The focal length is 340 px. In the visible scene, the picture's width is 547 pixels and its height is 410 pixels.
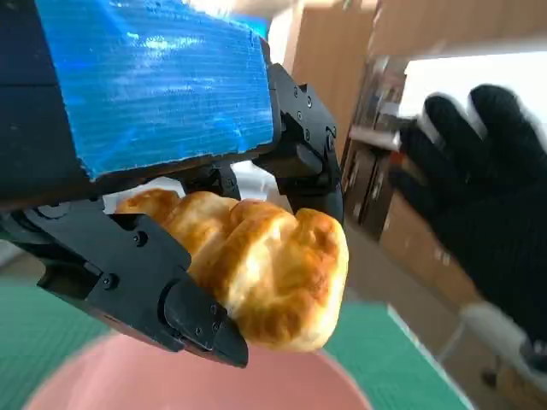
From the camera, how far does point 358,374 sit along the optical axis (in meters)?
0.367

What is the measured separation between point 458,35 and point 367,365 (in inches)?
99.69

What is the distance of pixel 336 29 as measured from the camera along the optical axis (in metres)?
3.490

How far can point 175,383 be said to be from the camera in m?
0.251

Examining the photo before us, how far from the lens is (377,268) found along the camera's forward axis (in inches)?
90.96

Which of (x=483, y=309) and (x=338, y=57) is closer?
(x=483, y=309)

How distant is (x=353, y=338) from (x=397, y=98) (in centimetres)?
306.0

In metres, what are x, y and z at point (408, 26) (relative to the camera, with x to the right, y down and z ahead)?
(1.112, -1.478, 2.721)

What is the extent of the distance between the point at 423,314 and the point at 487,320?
81.3 centimetres

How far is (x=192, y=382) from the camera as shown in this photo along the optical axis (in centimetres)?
25.7

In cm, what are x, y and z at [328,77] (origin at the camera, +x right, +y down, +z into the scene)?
(60.7, -140.4, 361.1)

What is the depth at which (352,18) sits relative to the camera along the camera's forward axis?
343.7 centimetres

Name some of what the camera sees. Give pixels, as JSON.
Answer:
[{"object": "roll", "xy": [256, 273]}]

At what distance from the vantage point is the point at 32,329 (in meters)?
0.341

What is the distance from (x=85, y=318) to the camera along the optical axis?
37.1 centimetres

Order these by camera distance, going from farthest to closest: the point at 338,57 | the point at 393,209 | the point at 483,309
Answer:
the point at 338,57
the point at 393,209
the point at 483,309

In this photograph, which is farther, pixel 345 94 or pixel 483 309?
pixel 345 94

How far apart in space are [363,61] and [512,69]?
1.756m
